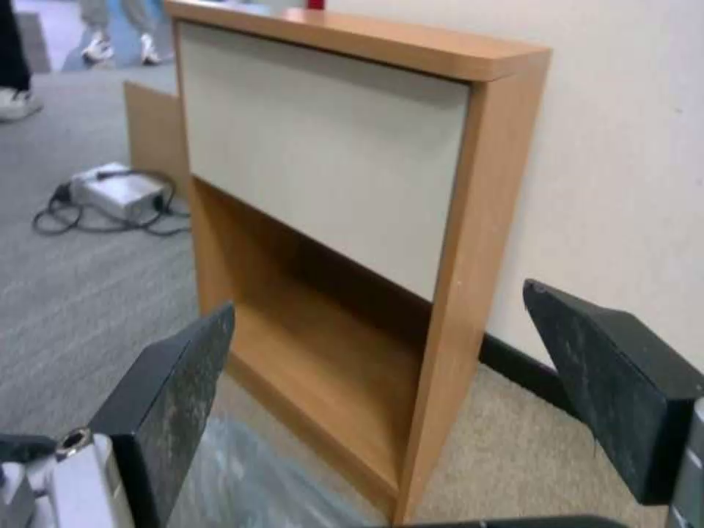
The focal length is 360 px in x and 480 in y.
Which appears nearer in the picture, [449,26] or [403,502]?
[403,502]

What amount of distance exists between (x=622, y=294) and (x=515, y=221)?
0.609 feet

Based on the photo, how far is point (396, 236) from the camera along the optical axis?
0.36 meters

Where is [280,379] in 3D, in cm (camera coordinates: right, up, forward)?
(-11.5, -13.3, 55.9)

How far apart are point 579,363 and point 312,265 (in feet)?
2.32

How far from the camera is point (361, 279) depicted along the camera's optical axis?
77.6 cm

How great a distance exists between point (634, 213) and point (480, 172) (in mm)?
383

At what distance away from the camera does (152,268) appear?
827 millimetres

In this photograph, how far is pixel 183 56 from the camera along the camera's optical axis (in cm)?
44.2

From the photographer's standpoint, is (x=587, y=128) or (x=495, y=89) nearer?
(x=495, y=89)

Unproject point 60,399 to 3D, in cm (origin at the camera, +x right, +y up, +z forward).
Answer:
(-46.1, -15.7, 55.5)

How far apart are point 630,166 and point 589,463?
0.39 meters

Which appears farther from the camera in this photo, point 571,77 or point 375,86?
point 571,77

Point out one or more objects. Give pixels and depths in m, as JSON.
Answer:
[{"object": "bag", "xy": [257, 484], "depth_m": 0.513}, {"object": "table", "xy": [329, 169], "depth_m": 0.378}]

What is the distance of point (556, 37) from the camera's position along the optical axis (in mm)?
521

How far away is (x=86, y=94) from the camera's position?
5.778 ft

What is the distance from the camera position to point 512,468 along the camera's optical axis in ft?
1.97

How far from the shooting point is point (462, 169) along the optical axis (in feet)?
0.96
